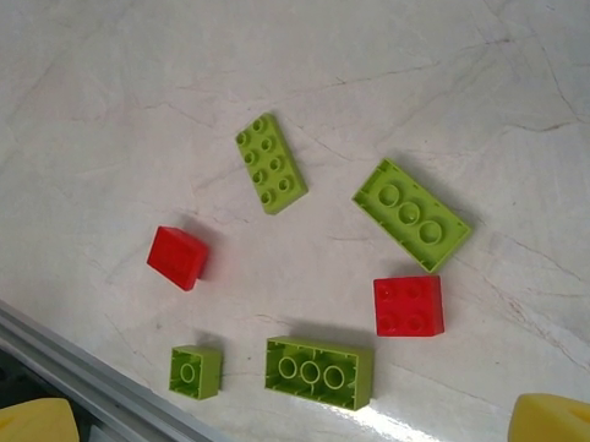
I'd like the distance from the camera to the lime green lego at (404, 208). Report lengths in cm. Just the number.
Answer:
26.9
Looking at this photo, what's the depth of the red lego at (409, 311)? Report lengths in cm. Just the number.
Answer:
25.5
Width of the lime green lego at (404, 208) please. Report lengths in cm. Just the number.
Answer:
3.1
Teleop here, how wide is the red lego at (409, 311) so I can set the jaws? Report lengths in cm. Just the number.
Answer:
3.4
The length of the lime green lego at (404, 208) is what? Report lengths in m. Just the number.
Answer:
0.064
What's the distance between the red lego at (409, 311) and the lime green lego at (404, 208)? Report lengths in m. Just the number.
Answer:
0.057
